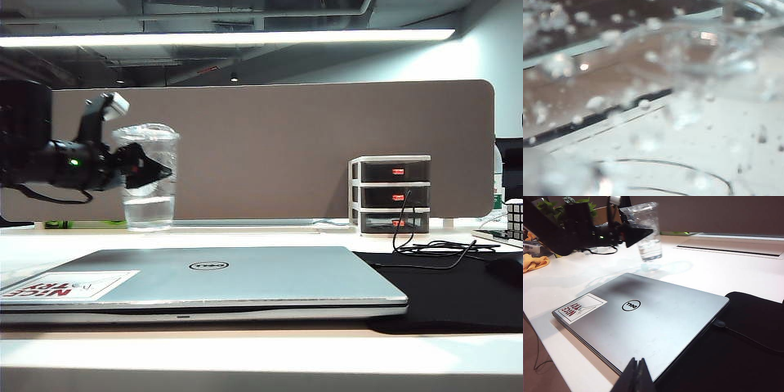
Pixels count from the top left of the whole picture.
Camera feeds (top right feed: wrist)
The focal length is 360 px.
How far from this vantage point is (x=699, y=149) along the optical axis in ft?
0.999

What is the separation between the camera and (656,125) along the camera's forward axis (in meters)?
0.328

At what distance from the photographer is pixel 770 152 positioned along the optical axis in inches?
11.93

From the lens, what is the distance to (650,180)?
0.278m

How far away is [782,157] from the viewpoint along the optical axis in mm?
298

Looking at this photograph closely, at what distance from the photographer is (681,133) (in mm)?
321

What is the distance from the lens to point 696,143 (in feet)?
1.019

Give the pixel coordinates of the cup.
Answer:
(674, 74)

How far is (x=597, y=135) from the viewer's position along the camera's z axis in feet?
1.042
